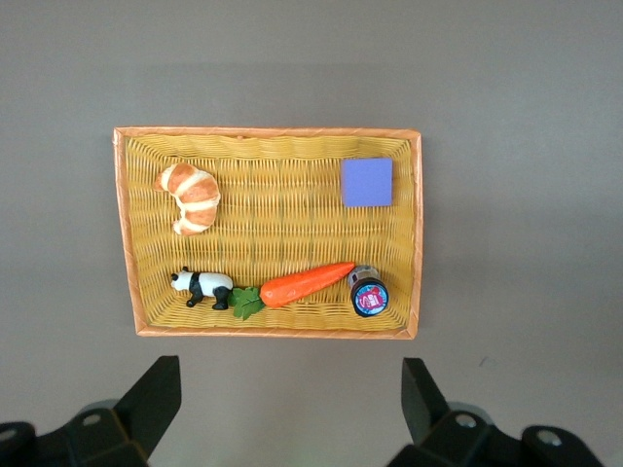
(1) The croissant seen at x=193, y=189 is the target. How far do I shift sideways and vertically to align? No need to be exact.
Solution: The gripper is lined up with the croissant seen at x=193, y=189 once it moves 6 inches left and 4 inches up.
(2) What's the forward offset of the basket seen at x=284, y=223 from the fingertips along the tool axis? No need to be exact.
Solution: The approach-axis offset between the TCP and the basket seen at x=284, y=223 is 16 inches.
(3) The gripper must shift which way to line up with the basket seen at x=284, y=223, left or right?
Solution: Relative to the end effector, the basket seen at x=284, y=223 falls on the left.
(4) Please report the up or down distance, in the wrist camera image, between the gripper's pointing line and the basket seen at x=284, y=223. No need to be exact.
Solution: To bring the jaws onto the basket seen at x=284, y=223 vertically in the wrist view, the gripper should travel 2 inches up.
(5) What is the distance between the camera and the croissant seen at x=193, y=189? No need to be exact.
Solution: Measured from the camera, the croissant seen at x=193, y=189 is 20 inches away.
